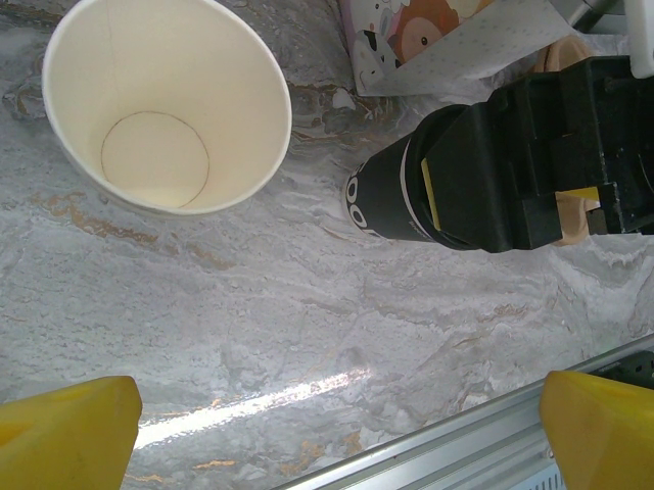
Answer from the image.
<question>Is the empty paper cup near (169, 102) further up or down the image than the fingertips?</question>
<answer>Up.</answer>
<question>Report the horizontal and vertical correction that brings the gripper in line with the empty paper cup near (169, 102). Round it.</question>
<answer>10 cm to the left, 5 cm up.</answer>
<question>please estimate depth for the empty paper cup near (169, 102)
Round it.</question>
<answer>23 cm.</answer>
